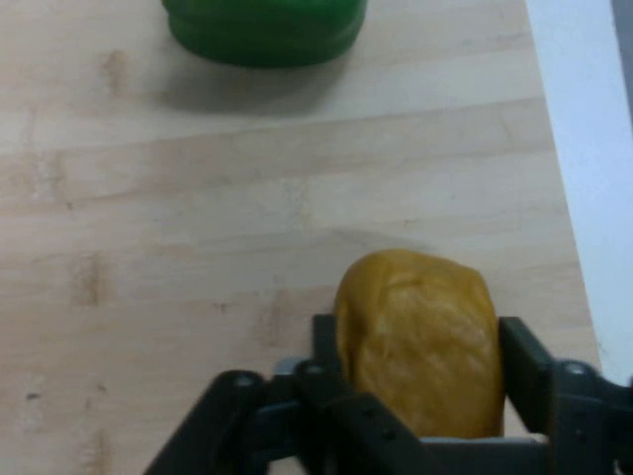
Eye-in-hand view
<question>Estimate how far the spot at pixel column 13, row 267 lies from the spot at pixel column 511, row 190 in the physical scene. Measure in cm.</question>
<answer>I'd say 21.5 cm.</answer>
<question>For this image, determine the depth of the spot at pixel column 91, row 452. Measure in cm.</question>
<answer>About 23.8 cm.</answer>
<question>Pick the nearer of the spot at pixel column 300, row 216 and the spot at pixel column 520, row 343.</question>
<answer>The spot at pixel column 520, row 343, it seems.</answer>
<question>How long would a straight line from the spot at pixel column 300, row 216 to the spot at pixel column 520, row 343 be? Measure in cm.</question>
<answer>About 12.3 cm.</answer>
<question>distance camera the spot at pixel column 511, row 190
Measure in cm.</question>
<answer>Somewhere near 25.2 cm.</answer>
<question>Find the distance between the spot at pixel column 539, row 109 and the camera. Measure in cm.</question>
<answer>Roughly 26.0 cm from the viewpoint.</answer>
